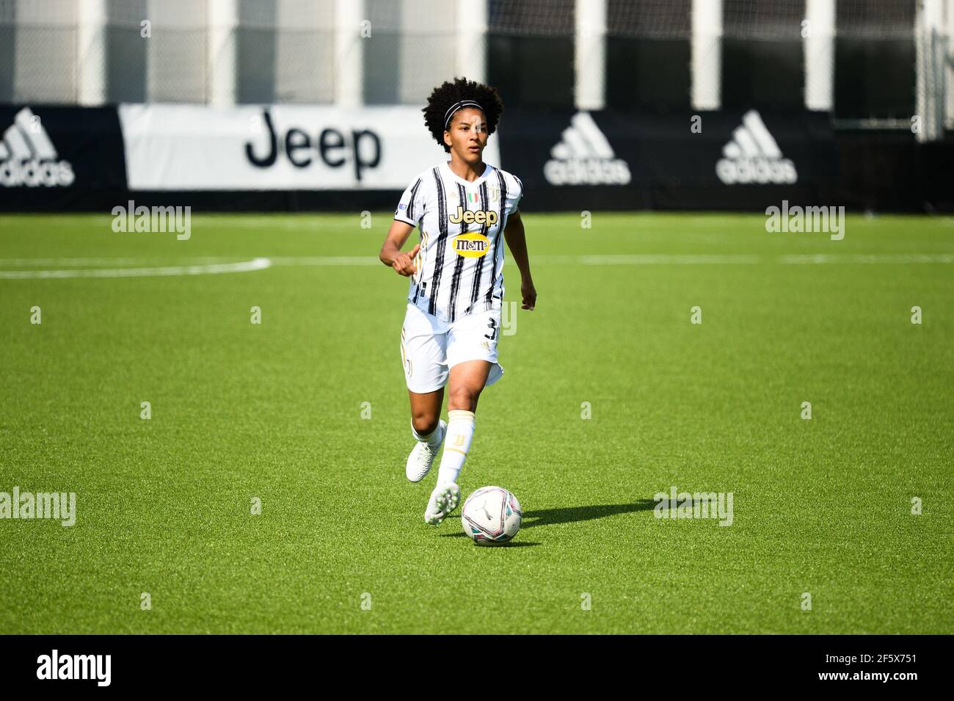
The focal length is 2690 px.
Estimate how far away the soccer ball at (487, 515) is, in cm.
1206.2
